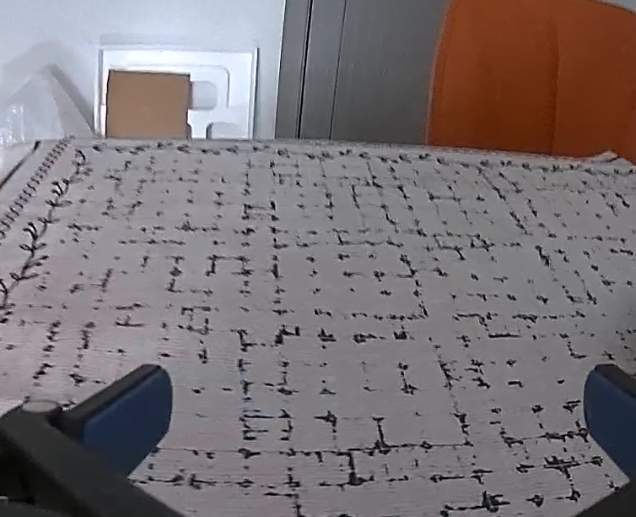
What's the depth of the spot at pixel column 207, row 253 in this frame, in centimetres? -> 42.5 cm
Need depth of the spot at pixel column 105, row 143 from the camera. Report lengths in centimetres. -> 57.9 cm
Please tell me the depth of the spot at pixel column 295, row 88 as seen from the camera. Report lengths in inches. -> 70.1 in
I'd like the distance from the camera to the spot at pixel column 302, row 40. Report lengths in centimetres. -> 170.8 cm
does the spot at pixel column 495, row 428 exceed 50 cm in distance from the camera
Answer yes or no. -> no
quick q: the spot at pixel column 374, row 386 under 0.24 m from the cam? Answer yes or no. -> no
